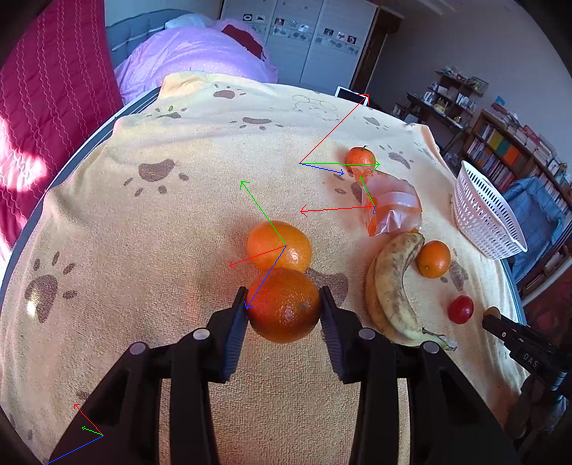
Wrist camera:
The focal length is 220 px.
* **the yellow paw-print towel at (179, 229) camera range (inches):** 6
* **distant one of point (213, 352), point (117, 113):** point (117, 113)
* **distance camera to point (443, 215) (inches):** 11
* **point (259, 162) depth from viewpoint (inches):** 9
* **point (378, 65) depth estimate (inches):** 147
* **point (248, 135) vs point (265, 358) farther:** point (248, 135)
